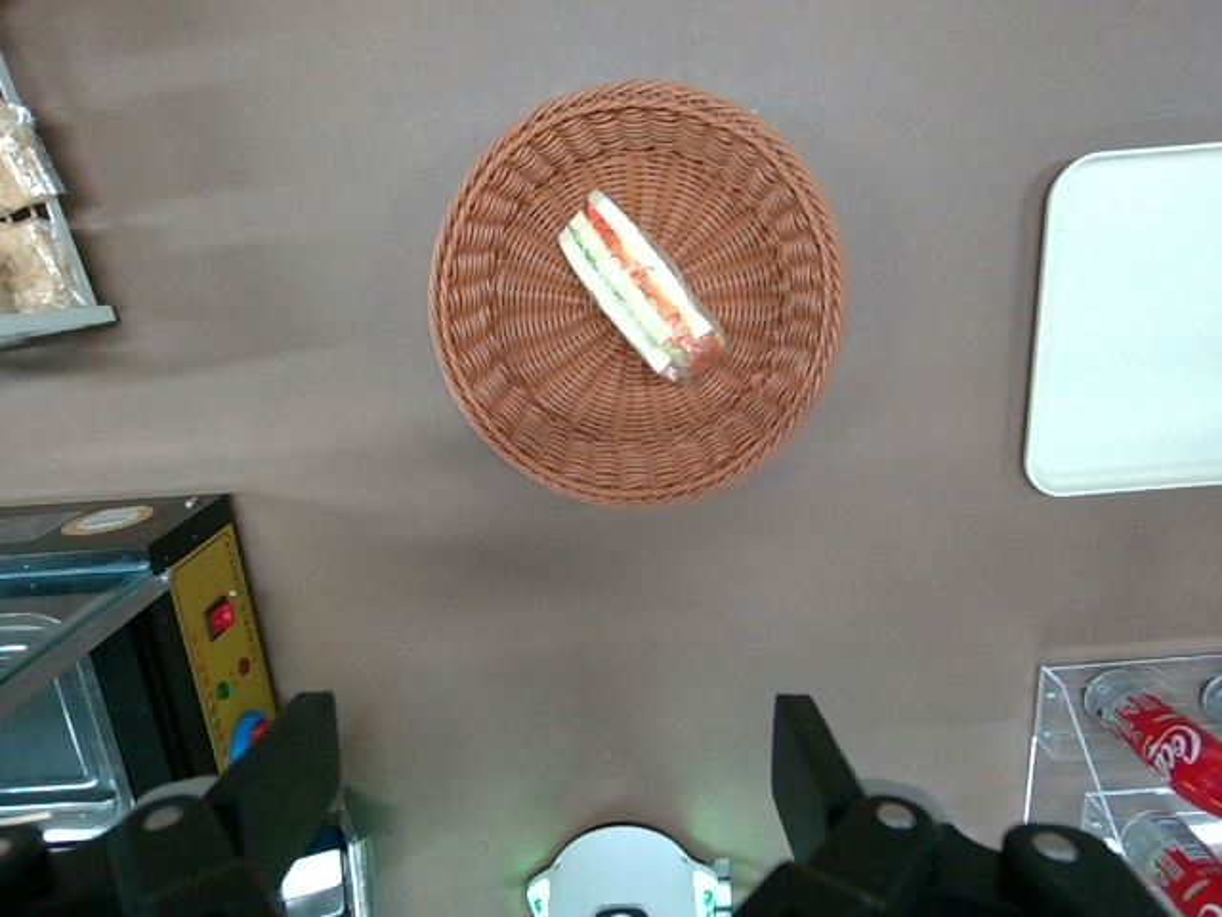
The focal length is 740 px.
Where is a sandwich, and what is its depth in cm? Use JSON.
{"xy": [640, 287], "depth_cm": 47.6}
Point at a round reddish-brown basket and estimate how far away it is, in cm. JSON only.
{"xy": [516, 383], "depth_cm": 57.8}
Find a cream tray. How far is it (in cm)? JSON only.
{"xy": [1137, 323], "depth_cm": 57.7}
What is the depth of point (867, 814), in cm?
10.5
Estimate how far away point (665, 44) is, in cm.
52.4
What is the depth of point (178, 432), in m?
0.605
